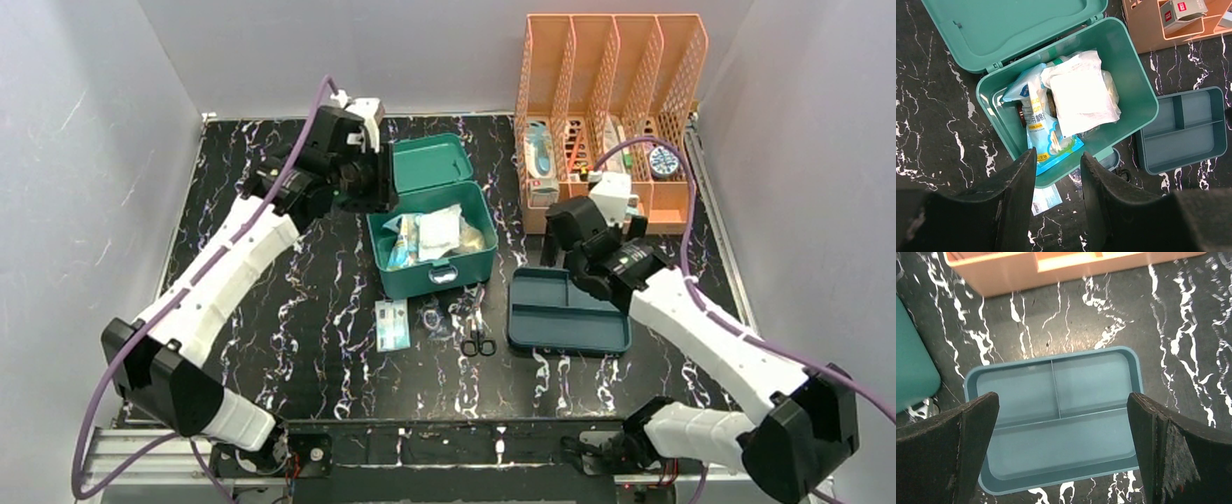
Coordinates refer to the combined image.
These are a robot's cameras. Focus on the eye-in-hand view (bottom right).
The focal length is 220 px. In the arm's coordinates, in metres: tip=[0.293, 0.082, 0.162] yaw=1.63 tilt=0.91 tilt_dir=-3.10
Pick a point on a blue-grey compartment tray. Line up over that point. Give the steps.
Blue-grey compartment tray: pixel (1057, 425)
Where the gripper would land: (1063, 387)
Error right in the picture ≈ -0.009 m
Error up in the picture ≈ -0.052 m
Picture right, in the arm's axes = (cos(yaw), sin(yaw)) = (cos(1.63), sin(1.63)) = (-0.059, 0.998)
Picture up, in the arm's axes = (-sin(yaw), cos(yaw)) = (-0.998, -0.059)
Move = error right × picture right + error up × picture up = -0.009 × (-0.059, 0.998) + (-0.052) × (-0.998, -0.059) = (0.052, -0.006) m
Goal = tip + move = (0.293, 0.082) + (0.052, -0.006) = (0.345, 0.076) m
Length of the move = √(0.052² + (-0.006)²) = 0.052 m
Lined up already (within 0.02 m)? 0.052 ≥ 0.02, so no
